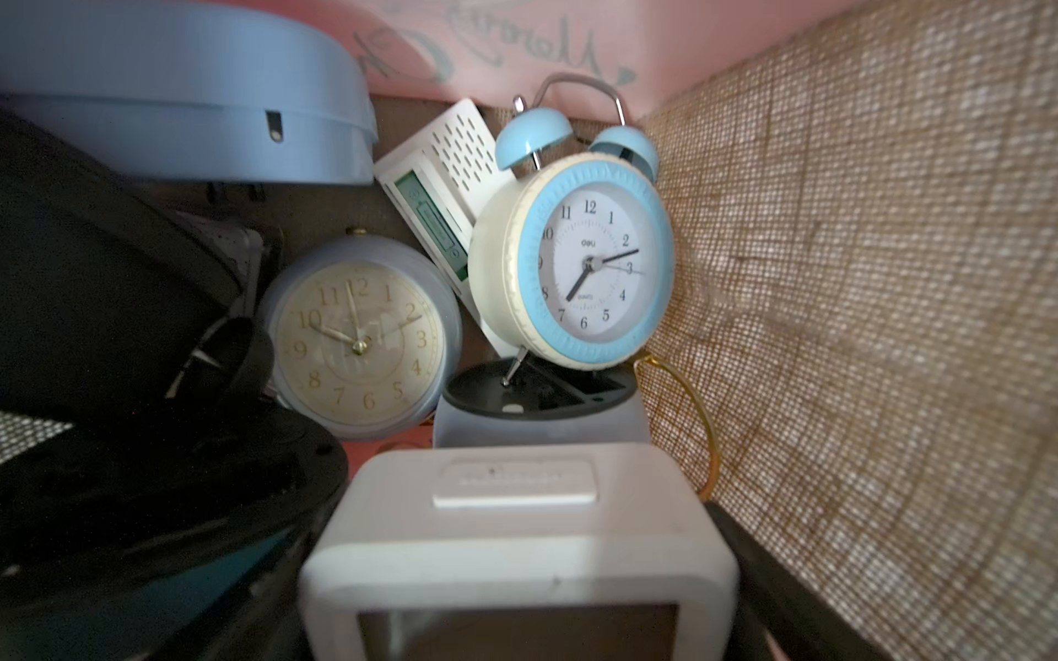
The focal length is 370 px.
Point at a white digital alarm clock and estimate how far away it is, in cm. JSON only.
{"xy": [545, 552], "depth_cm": 6.0}
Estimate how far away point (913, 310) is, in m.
0.083
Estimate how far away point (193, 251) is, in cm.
9.8
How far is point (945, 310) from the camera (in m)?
0.078
